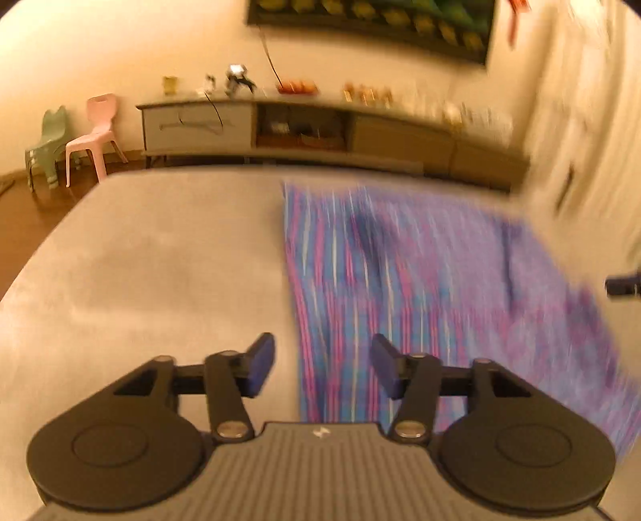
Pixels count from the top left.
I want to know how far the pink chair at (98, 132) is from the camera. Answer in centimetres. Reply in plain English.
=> From the lens, the pink chair at (98, 132) is about 129.3 centimetres away.
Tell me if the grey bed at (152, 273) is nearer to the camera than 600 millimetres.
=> Yep.
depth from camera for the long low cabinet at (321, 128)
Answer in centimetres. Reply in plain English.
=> The camera is separated from the long low cabinet at (321, 128) by 144.5 centimetres.
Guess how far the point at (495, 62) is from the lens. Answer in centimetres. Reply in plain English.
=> From the lens, the point at (495, 62) is about 122.7 centimetres away.
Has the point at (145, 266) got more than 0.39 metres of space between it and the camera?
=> Nope.
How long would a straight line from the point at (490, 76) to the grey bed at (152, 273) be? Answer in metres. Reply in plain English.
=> The estimated distance from the grey bed at (152, 273) to the point at (490, 76) is 1.979 metres.
